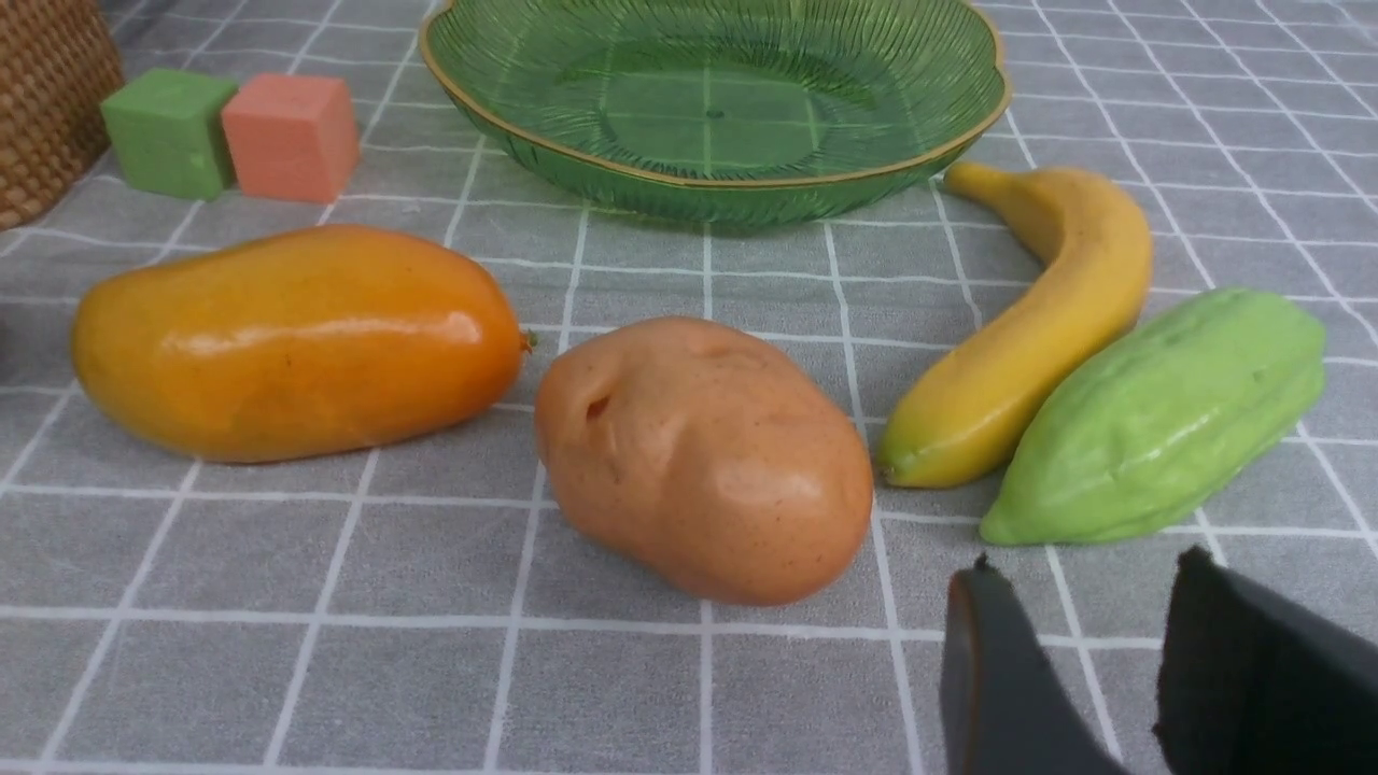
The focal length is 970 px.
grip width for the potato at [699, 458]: 3.5 in.
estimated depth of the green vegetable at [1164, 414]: 10.2 in.
